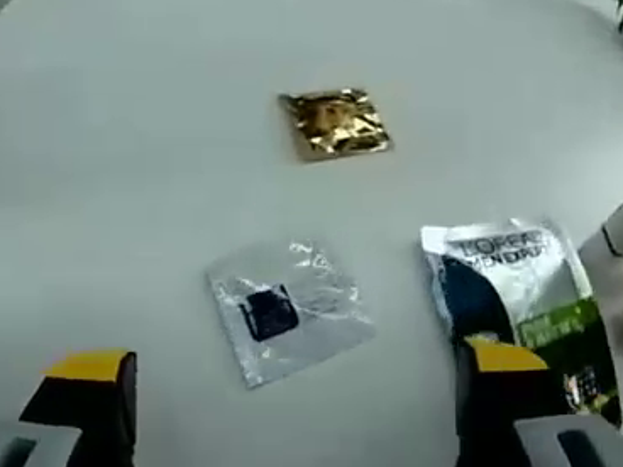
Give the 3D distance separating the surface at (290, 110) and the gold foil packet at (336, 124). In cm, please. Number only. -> 3.2
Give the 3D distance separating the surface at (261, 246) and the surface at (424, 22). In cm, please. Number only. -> 31.4
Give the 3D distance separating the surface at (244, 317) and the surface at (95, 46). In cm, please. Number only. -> 28.7
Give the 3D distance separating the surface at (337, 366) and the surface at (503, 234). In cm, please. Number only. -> 12.5
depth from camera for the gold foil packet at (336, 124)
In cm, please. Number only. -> 22.6
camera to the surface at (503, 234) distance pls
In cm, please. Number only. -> 19.4
